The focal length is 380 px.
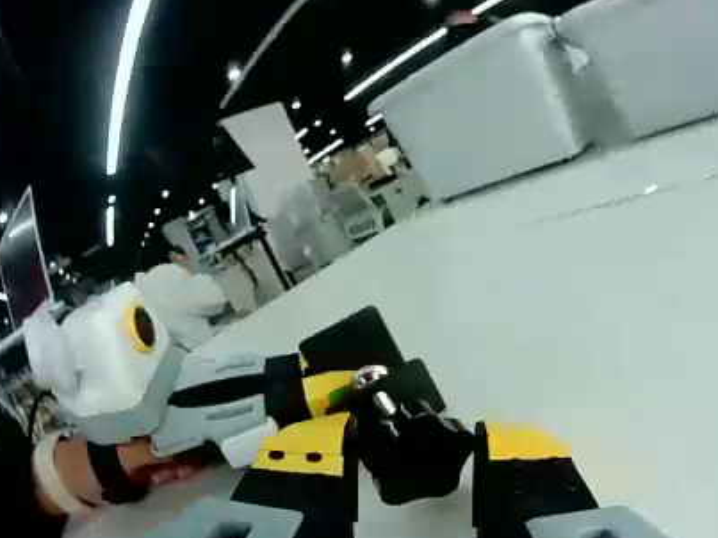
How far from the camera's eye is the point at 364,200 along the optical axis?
122.05 inches

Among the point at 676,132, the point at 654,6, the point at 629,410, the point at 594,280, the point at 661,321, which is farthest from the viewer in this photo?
the point at 676,132

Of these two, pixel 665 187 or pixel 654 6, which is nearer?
pixel 665 187

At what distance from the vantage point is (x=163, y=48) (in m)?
2.623

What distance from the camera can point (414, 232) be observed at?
675 mm

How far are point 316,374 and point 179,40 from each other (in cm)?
357.7

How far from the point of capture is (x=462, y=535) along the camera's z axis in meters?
0.100

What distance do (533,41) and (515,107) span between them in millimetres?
129

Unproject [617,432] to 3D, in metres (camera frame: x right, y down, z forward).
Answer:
(0.089, 0.062, 0.103)

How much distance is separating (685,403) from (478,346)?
131 millimetres

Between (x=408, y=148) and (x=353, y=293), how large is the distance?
456mm

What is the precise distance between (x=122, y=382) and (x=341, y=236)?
3.203 m

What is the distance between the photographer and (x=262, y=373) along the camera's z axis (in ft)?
0.680

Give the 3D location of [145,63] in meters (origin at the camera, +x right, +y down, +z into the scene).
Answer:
(-2.049, -1.778, 2.658)

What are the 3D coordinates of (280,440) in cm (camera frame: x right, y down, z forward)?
(-2.2, 4.6, 9.2)

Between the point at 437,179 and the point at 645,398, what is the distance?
74.6 cm

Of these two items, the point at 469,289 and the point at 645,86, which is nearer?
the point at 469,289

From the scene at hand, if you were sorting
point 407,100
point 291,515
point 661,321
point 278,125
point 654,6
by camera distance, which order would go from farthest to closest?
point 278,125 → point 407,100 → point 654,6 → point 661,321 → point 291,515

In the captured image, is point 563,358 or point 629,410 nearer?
point 629,410

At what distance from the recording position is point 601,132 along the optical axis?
1.895 feet

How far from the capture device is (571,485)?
0.201ft

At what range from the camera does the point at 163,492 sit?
0.642ft

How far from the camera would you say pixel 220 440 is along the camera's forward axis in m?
0.159
